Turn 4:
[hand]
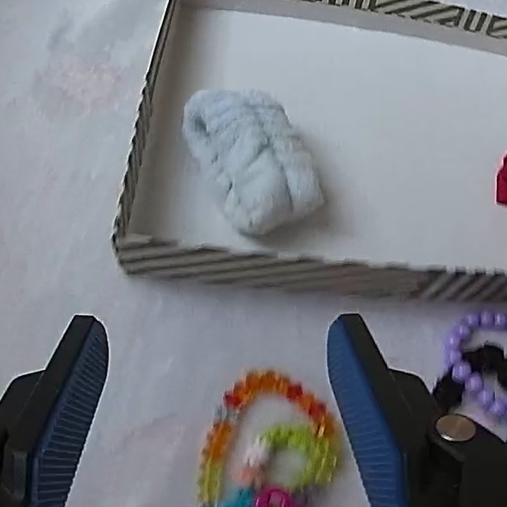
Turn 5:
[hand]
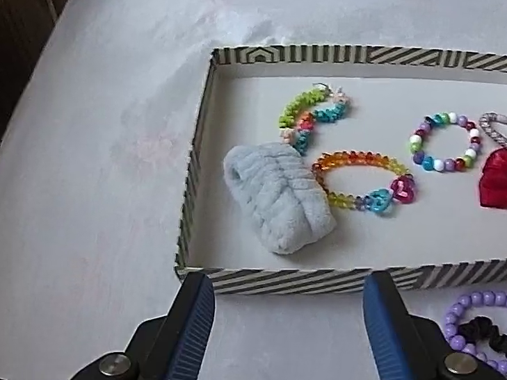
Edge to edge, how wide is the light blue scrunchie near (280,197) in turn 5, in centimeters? A grasp on the light blue scrunchie near (280,197) in turn 5 requires a jaw opening of about 5.4 centimetres.
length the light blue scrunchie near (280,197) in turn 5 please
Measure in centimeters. The estimated length of the light blue scrunchie near (280,197) in turn 5 is 7.8 centimetres.
